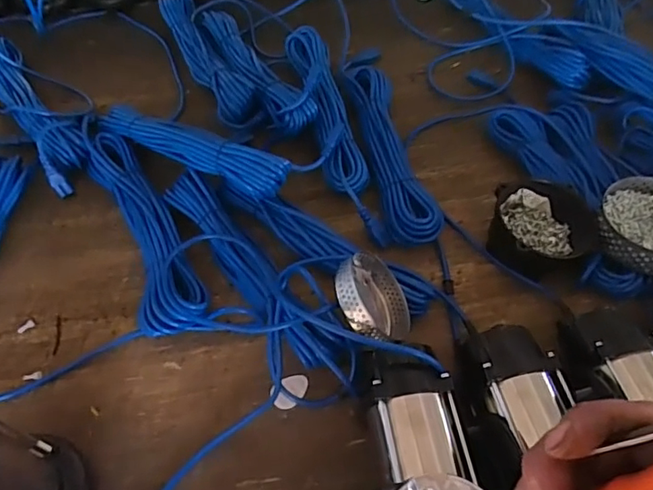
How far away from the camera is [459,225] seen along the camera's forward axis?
2.481ft

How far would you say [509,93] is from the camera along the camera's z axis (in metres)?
0.918

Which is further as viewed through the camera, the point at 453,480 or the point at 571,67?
the point at 571,67

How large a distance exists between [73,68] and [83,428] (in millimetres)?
658

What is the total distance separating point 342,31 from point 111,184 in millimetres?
507

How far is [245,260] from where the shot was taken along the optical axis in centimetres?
66.9

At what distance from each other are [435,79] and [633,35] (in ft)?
1.620

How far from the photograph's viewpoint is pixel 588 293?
0.678 metres

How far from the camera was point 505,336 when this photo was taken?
0.584 metres

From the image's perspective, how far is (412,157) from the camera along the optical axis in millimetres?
847

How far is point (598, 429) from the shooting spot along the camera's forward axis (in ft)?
0.631

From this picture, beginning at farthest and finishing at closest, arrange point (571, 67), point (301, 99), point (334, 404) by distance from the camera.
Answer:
point (571, 67) > point (301, 99) > point (334, 404)

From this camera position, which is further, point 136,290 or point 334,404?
point 136,290

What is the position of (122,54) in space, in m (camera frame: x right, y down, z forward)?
(-0.377, -0.352, 0.965)

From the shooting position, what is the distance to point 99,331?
66.3 centimetres

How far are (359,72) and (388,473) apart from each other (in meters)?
0.643

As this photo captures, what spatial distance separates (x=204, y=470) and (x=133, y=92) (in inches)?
26.14

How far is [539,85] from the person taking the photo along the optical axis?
923mm

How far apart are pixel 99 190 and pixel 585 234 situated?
0.702 meters

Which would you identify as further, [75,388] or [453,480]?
[75,388]

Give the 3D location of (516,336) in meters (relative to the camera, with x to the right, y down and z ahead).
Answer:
(0.211, 0.102, 0.582)

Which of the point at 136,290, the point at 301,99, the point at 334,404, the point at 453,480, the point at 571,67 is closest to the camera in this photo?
the point at 453,480

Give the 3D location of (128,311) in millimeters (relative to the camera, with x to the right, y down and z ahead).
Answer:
(-259, 88, 682)
